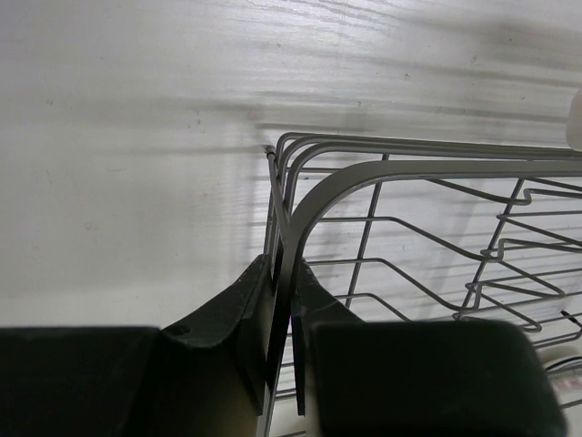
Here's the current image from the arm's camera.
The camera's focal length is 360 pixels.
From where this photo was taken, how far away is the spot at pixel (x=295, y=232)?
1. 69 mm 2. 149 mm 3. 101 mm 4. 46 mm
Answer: 3
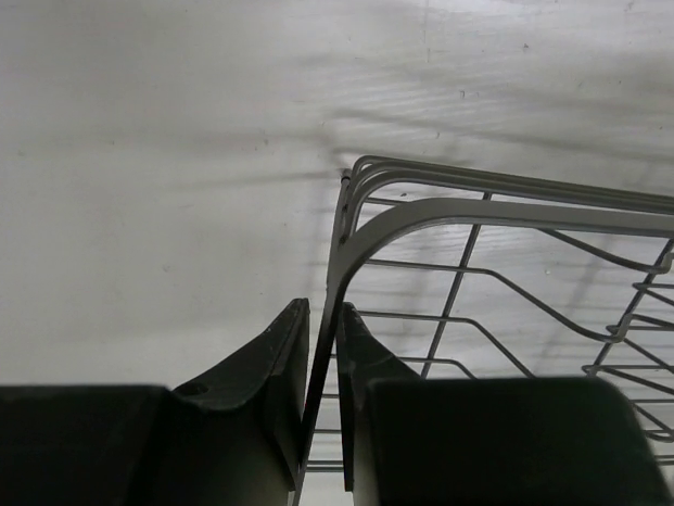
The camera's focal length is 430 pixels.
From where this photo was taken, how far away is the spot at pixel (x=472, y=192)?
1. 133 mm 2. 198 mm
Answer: 2
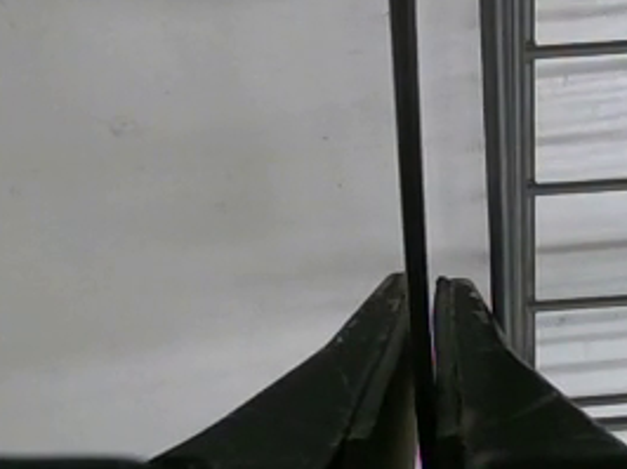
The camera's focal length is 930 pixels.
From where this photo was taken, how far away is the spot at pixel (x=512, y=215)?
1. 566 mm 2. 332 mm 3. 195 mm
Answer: 3
